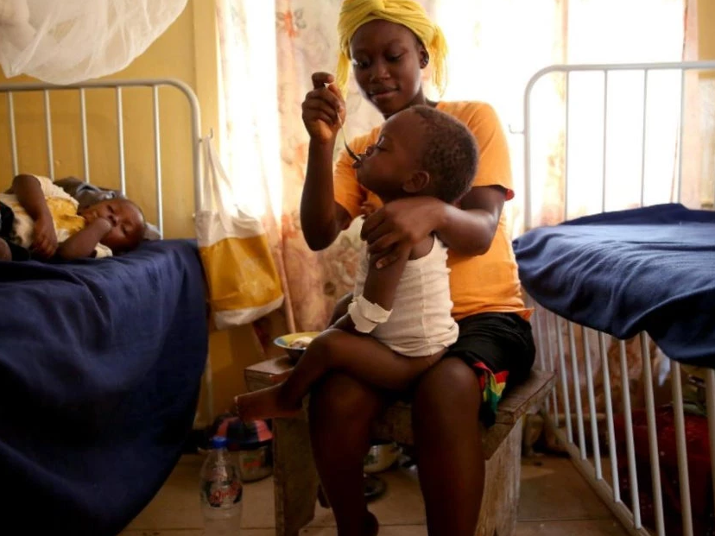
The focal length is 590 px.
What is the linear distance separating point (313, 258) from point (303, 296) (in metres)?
0.12

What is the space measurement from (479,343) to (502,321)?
109 millimetres

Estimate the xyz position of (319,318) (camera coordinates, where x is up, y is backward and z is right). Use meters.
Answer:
(-0.15, -1.78, -0.11)

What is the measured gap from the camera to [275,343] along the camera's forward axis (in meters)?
1.37

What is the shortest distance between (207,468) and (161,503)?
0.34m

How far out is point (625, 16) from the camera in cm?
168

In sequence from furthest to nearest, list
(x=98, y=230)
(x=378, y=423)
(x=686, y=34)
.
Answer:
1. (x=686, y=34)
2. (x=98, y=230)
3. (x=378, y=423)

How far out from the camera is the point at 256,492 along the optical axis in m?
1.58

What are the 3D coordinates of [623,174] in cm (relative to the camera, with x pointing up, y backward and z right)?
(27, -173, 77)

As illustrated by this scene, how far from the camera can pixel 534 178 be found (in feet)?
5.71

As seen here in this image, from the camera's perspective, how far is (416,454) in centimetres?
91

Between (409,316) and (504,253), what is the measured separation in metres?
0.30

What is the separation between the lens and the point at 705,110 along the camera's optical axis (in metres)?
1.81

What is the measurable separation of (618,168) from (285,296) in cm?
104

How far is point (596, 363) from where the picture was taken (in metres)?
1.73

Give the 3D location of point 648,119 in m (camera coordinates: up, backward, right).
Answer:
(0.43, -1.70, 0.83)

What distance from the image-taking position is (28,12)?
3.51 ft

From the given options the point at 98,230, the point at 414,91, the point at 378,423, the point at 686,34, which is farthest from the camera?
the point at 686,34

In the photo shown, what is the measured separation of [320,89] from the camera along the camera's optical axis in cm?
102

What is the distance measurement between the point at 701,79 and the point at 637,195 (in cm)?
41

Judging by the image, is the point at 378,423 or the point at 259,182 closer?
the point at 378,423

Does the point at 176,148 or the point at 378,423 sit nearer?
the point at 378,423

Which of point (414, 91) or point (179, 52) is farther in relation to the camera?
point (179, 52)
